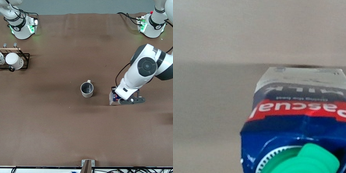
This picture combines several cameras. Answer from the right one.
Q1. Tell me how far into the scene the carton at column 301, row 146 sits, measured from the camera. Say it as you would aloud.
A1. twelve centimetres

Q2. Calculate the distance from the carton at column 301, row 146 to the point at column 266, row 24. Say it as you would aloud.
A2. twenty-three centimetres

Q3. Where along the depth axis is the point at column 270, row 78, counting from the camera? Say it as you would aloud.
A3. twenty-one centimetres

